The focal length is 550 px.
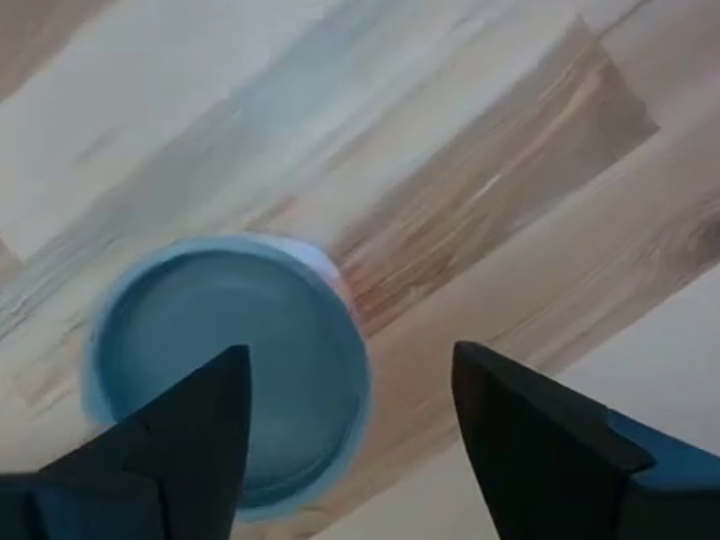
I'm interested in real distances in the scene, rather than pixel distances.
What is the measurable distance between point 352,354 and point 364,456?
2.83 inches

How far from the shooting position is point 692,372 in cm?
18.4

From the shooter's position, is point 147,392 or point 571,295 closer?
point 147,392

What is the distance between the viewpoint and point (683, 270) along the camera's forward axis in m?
0.180

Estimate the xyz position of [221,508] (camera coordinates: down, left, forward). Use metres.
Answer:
(0.036, 0.021, 0.080)

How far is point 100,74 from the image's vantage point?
16.3 cm

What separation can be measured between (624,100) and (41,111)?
0.181 metres

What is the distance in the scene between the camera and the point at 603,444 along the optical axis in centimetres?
6.8

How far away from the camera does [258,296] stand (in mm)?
124

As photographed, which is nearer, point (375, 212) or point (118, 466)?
point (118, 466)

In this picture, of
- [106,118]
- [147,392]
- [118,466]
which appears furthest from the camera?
[106,118]

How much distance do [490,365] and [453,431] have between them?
9.5cm

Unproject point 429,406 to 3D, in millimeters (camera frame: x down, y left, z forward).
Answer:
(44, -22, 181)

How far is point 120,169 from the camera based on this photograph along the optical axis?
16.7cm

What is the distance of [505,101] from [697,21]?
2.35 inches

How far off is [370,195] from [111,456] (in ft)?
0.411

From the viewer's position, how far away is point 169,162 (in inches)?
6.60

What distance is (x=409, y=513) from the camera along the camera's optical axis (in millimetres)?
185

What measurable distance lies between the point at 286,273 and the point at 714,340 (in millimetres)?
143

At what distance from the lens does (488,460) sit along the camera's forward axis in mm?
93

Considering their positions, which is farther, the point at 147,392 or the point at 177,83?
the point at 177,83

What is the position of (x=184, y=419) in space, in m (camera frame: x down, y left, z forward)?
(0.020, 0.024, 0.071)

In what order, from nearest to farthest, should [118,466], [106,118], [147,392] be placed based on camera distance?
[118,466] → [147,392] → [106,118]
